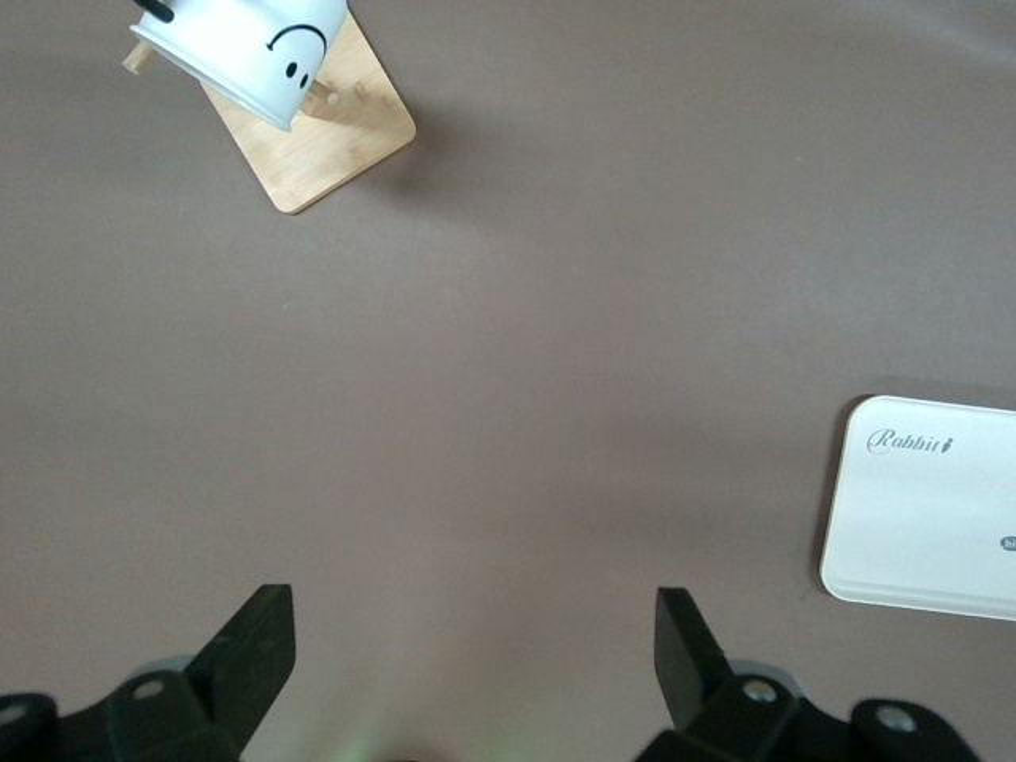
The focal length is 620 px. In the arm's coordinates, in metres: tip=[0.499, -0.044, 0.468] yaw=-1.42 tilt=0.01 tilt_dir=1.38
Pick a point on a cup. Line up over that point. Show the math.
Cup: pixel (259, 51)
Spot straight below the gripper: (510, 410)
Offset right in the image ≈ -0.129 m
Offset up in the image ≈ 0.234 m
Image right, in the arm's axes = (cos(yaw), sin(yaw)) = (cos(-1.42), sin(-1.42)) = (0.150, -0.989)
Image up, in the arm's axes = (-sin(yaw), cos(yaw)) = (0.989, 0.150)
Move = offset right × image right + offset up × image up = -0.129 × (0.150, -0.989) + 0.234 × (0.989, 0.150) = (0.212, 0.163) m
Target = tip + move = (0.499, -0.044) + (0.212, 0.163) = (0.711, 0.119) m
Length of the move = √(0.212² + 0.163²) = 0.267 m
Lined up to begin with (within 0.02 m)? 0.267 ≥ 0.02, so no
